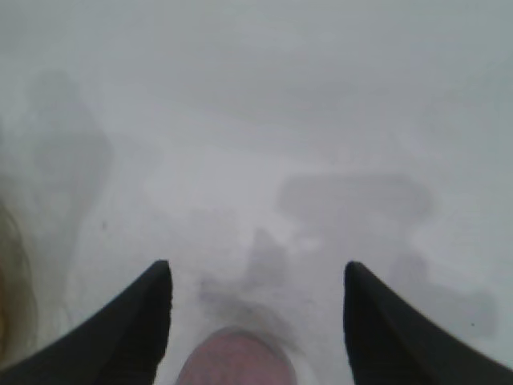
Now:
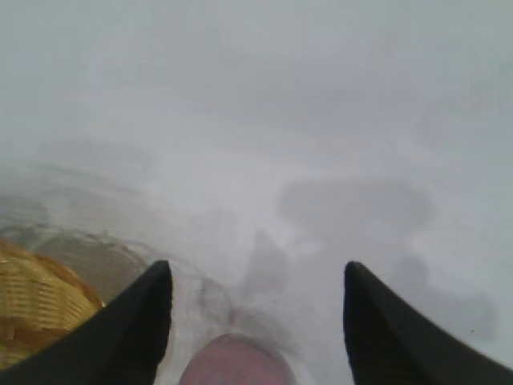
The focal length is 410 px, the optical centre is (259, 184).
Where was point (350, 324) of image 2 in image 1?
on the gripper
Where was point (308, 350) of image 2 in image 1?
[307, 344]
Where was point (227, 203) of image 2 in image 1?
[226, 197]
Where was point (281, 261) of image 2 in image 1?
[281, 255]
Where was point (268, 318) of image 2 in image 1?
[267, 313]
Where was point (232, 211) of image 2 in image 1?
[231, 205]
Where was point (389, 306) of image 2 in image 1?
on the gripper
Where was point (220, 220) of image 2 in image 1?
[219, 215]
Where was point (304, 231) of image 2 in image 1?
[304, 226]
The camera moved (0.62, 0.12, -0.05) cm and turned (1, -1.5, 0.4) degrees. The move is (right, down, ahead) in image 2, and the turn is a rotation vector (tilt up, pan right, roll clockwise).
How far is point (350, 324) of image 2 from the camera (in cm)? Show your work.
Match in image 1: it moves with the camera, so can't triangulate
Depth by eye ≈ 11.3 cm
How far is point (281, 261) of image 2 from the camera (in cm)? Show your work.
Match in image 1: (281, 255)
Lens distortion: small
With the camera's turn undone = (281, 255) rotated by (-1, 1.5, -0.4) degrees = (292, 262)
Disparity in x = 292 − 281 = 11 px
Pixels from centre = 292 − 259 = 33 px
Depth = (focal length × move right − pixels from centre × move ahead) ÷ disparity = (410 × 0.62 − 33 × (-0.05)) ÷ 11 = (254.2 − (-1.65)) ÷ 11 = 255.85 ÷ 11 = 23.3 cm
